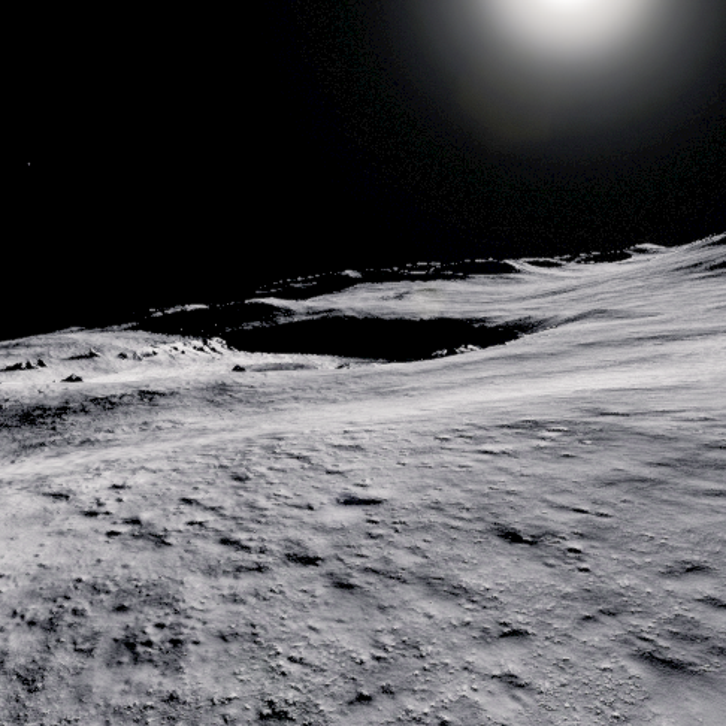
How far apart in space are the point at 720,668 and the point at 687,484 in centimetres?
674

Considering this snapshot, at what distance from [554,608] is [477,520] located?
3.58 m

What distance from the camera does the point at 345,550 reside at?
36.8 feet

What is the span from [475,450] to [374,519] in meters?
6.06

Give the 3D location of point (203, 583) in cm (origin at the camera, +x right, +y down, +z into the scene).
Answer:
(-350, 493, 1055)

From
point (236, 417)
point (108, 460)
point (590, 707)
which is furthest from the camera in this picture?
point (236, 417)

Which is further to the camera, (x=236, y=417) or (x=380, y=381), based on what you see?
(x=380, y=381)

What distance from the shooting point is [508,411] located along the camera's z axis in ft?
76.3

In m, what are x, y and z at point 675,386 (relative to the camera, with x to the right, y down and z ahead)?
(16.55, 1.32, 24.22)

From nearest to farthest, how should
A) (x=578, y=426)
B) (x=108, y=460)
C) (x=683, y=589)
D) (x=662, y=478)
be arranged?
(x=683, y=589) < (x=662, y=478) < (x=578, y=426) < (x=108, y=460)

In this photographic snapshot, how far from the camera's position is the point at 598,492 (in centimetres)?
1245

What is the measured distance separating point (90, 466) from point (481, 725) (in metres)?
22.9

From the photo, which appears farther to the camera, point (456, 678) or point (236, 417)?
point (236, 417)

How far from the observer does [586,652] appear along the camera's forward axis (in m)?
7.24

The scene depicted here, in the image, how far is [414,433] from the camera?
20.9 m

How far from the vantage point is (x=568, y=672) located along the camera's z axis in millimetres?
6899

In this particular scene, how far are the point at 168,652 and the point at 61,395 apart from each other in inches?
2887

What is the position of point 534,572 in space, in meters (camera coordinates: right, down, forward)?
(3.54, 4.37, 9.43)

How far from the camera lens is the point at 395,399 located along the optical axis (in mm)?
40497

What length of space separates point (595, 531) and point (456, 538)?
323 centimetres

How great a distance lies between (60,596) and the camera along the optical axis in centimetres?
1068

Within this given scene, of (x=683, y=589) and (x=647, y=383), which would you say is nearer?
(x=683, y=589)

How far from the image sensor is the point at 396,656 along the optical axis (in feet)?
25.4
